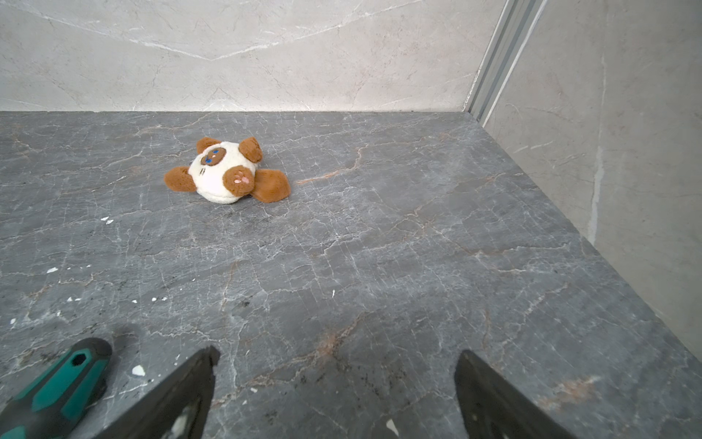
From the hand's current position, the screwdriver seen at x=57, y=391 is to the left.
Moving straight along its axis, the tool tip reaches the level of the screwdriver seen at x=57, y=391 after 1.6 centimeters.
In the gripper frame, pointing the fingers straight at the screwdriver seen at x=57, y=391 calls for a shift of 14.6 centimeters left and 4.6 centimeters down.
